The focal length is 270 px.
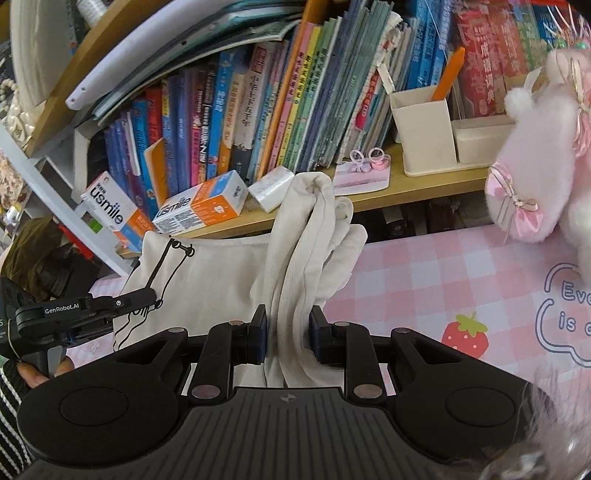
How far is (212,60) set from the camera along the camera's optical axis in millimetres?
230

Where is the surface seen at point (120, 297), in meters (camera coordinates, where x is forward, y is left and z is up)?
(0.222, 0.154, -0.048)

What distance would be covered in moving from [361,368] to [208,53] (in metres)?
0.24

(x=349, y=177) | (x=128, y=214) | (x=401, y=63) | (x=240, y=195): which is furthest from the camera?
(x=128, y=214)

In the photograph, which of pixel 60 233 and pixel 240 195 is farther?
pixel 60 233

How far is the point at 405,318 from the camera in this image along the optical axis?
196mm

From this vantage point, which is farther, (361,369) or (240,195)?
(240,195)

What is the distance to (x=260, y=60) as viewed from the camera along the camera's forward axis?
0.24m

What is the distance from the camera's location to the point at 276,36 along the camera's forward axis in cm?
16.3

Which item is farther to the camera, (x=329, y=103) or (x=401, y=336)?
(x=329, y=103)

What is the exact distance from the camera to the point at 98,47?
0.17 m

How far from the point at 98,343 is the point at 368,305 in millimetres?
451

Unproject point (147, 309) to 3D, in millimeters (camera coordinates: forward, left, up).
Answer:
(228, 127, -59)

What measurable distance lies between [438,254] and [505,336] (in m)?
0.10

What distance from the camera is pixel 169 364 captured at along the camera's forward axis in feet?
0.21

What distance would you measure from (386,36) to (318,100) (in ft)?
0.33

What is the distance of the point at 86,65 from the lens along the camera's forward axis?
18.8 centimetres

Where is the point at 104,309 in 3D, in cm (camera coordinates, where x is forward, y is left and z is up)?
(20.4, 16.2, -5.6)

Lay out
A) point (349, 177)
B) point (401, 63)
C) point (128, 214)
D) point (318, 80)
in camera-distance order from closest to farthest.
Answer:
1. point (401, 63)
2. point (318, 80)
3. point (349, 177)
4. point (128, 214)

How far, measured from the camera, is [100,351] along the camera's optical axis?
14.36 inches

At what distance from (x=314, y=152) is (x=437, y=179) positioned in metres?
0.14

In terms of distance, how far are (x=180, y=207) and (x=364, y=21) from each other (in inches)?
12.22

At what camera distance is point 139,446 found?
3.4 cm
